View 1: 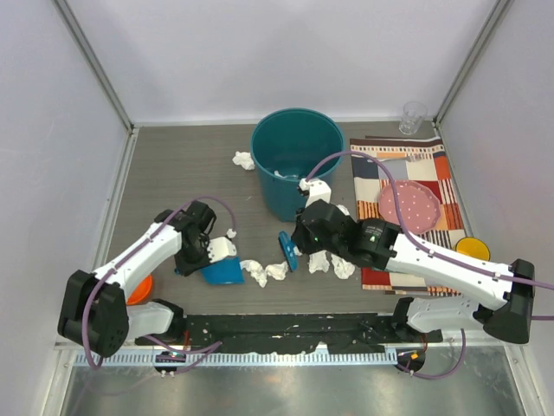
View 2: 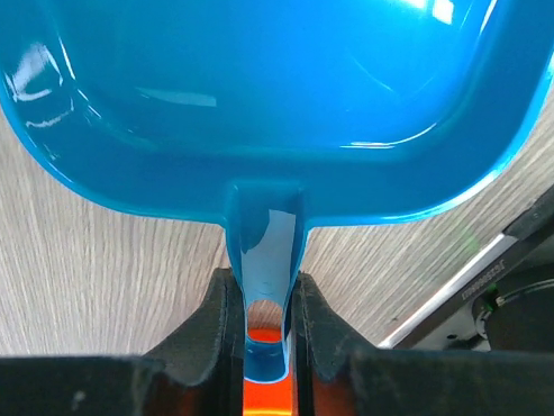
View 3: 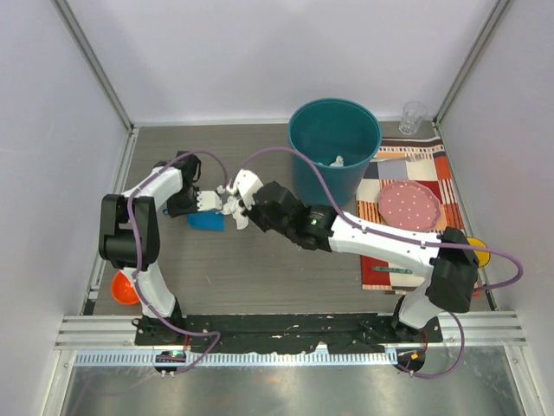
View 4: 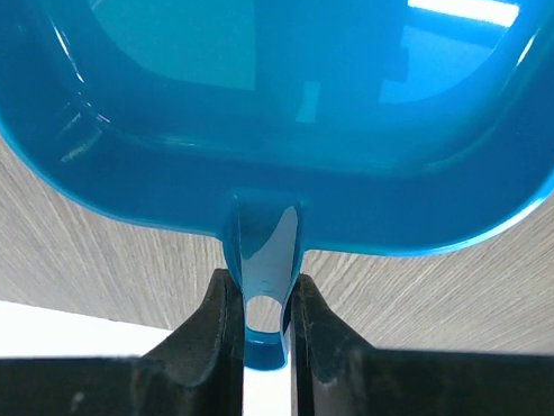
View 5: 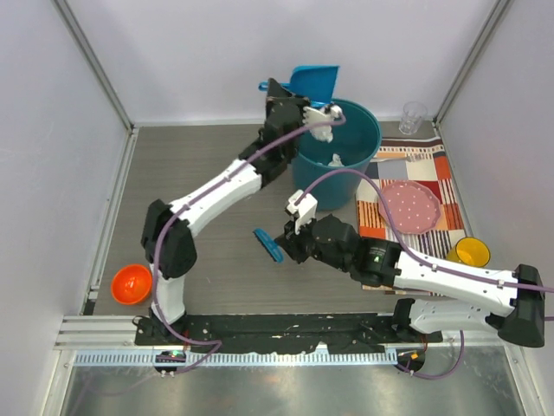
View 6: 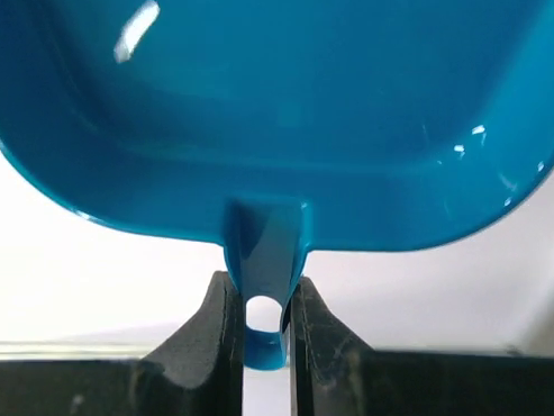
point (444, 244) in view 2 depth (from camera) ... 0.205 m
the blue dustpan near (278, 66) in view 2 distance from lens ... 0.117 m
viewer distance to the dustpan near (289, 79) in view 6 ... 0.107 m
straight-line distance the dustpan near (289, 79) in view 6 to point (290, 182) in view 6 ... 0.026 m
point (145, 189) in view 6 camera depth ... 0.114 m
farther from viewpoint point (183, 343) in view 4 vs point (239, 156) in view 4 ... point (239, 156) in view 4
